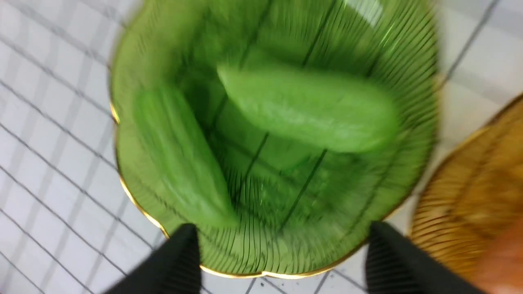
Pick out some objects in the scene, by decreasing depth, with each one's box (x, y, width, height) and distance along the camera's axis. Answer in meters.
green glass bowl: [111, 0, 327, 278]; 0.295 m
green cucumber piece: [134, 86, 103, 140]; 0.282 m
green cucumber piece: [217, 58, 183, 94]; 0.238 m

